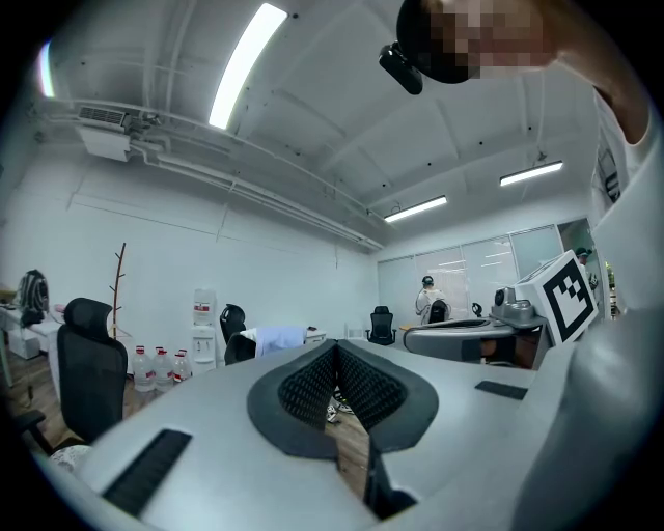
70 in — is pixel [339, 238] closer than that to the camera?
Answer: No
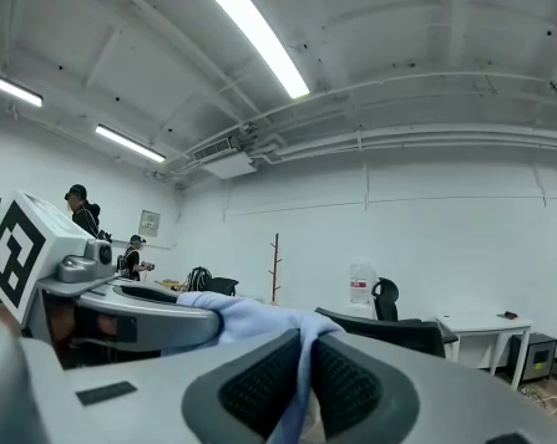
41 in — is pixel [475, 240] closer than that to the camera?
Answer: No
